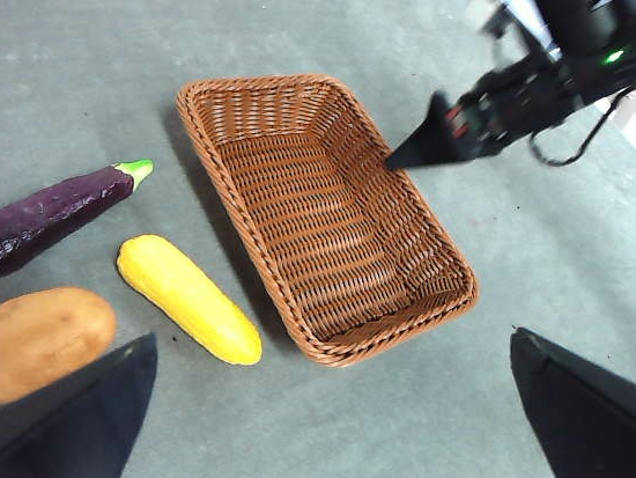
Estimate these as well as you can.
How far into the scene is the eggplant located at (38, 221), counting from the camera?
Roughly 15.4 in from the viewpoint.

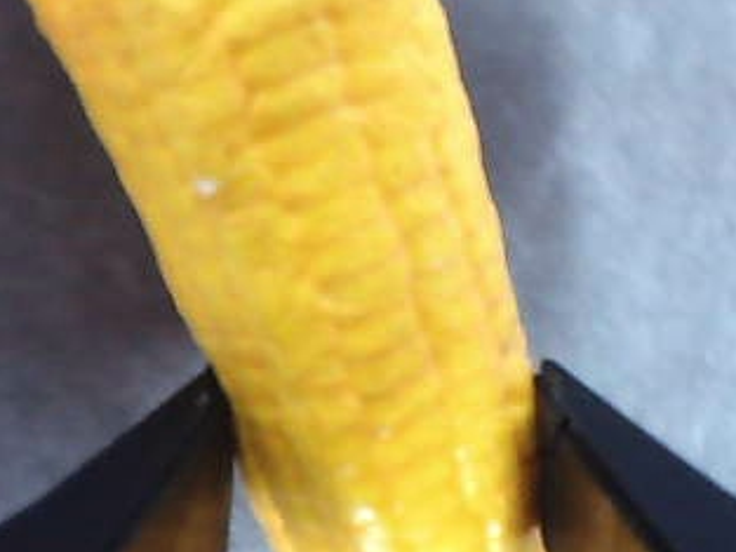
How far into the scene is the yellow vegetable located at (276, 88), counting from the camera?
Roughly 4.1 in from the viewpoint.

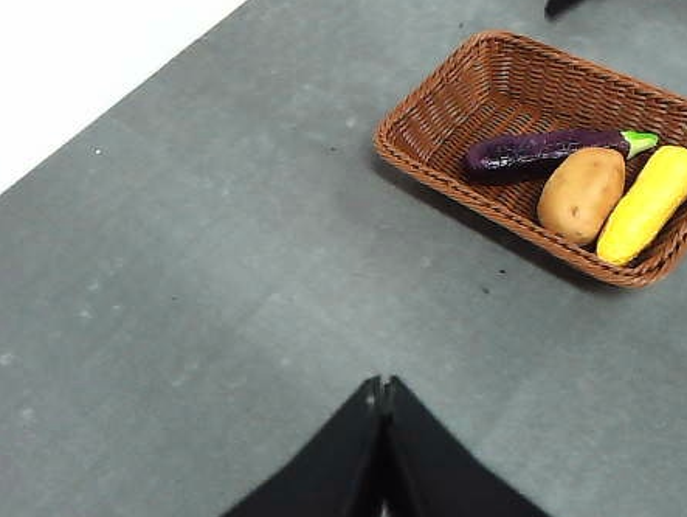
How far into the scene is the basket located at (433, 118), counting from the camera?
Roughly 27.1 in from the viewpoint.

